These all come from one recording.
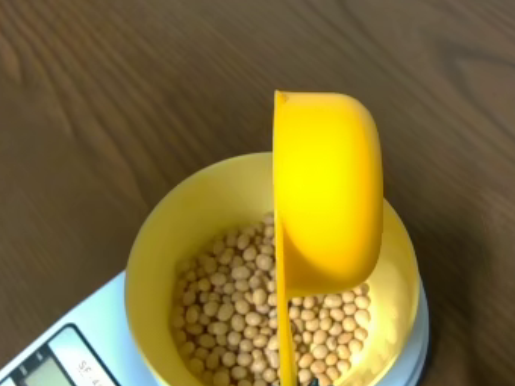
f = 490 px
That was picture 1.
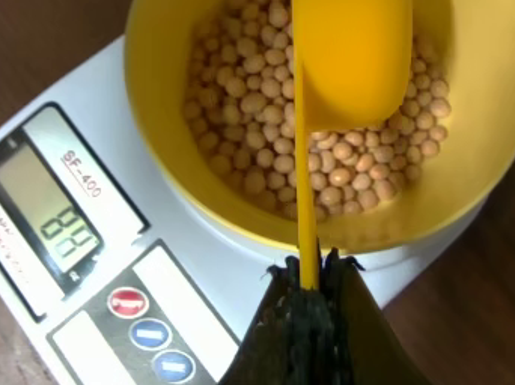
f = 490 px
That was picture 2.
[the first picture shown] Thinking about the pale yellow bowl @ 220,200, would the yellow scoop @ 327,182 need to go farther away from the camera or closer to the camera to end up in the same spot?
farther

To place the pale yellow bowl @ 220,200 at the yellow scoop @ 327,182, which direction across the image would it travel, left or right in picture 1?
right

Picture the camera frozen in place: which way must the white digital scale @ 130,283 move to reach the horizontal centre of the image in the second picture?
right

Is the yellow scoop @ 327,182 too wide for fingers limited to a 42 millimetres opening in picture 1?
Nope

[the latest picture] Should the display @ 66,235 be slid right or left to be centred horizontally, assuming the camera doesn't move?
right

